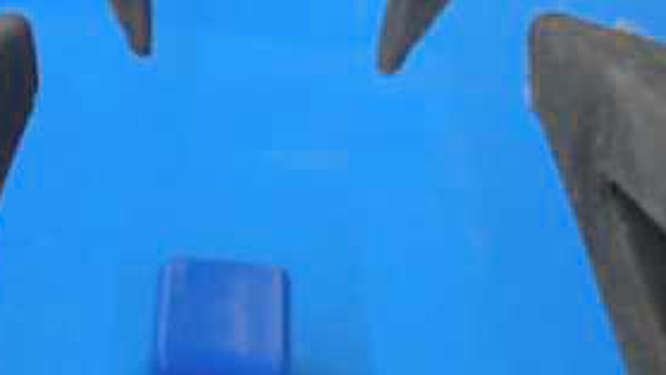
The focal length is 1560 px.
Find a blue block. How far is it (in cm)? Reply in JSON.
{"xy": [223, 311], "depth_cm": 44.6}
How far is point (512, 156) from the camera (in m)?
0.573
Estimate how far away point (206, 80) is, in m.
0.584
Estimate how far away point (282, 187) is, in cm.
54.2
